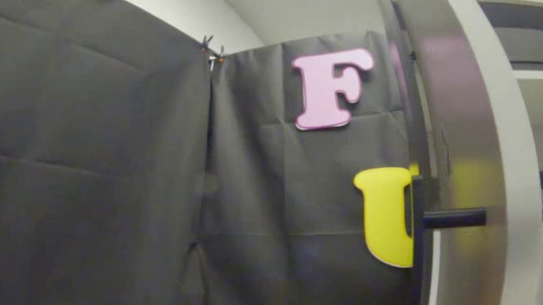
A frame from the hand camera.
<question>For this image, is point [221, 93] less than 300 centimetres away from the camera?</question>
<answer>yep</answer>
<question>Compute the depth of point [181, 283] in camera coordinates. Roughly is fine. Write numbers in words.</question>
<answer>eighty-one centimetres</answer>
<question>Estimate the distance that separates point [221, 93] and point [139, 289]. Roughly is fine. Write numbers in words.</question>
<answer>eighty-seven centimetres</answer>
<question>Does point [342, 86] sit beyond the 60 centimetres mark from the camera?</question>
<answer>yep</answer>
